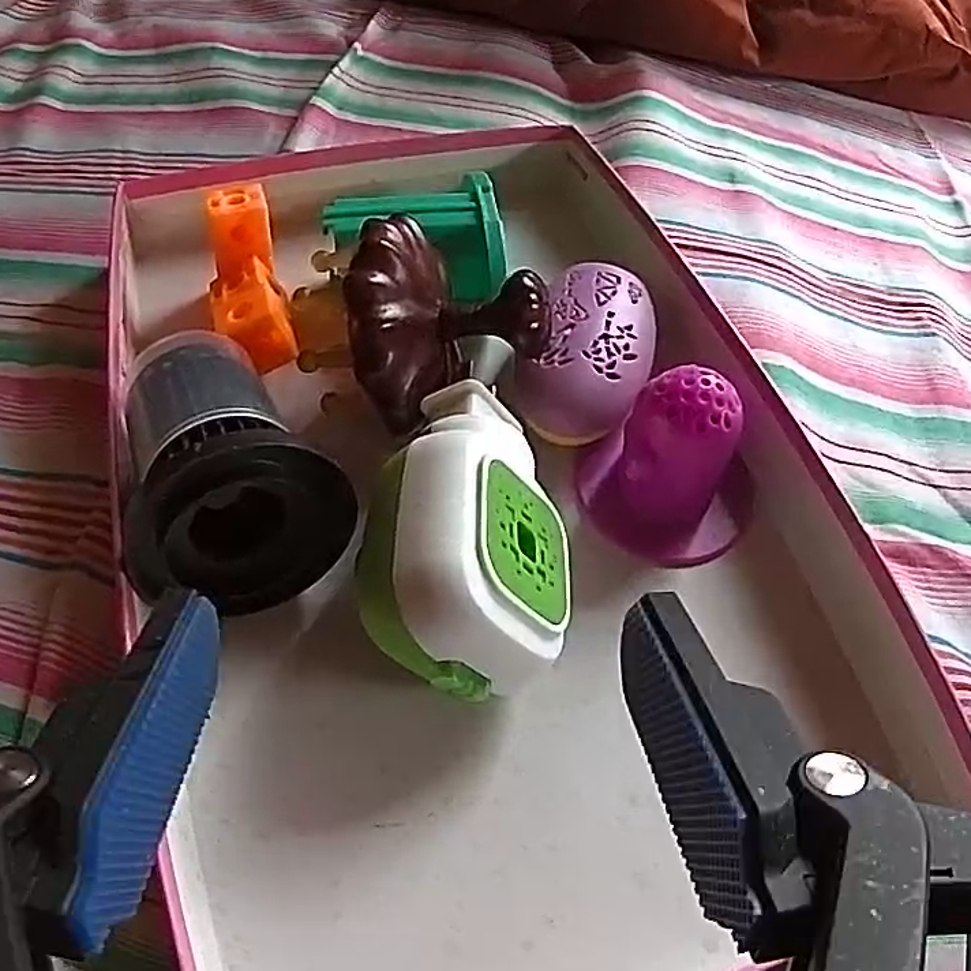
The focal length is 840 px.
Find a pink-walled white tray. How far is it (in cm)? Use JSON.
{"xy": [808, 475], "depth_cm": 22.4}
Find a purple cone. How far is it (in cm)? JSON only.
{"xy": [670, 469], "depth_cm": 22.3}
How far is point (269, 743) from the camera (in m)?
0.191
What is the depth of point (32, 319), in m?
0.293
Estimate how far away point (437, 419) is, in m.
0.227
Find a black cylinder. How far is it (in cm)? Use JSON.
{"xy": [227, 483], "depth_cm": 18.7}
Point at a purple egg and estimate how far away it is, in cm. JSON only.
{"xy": [588, 347], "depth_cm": 24.6}
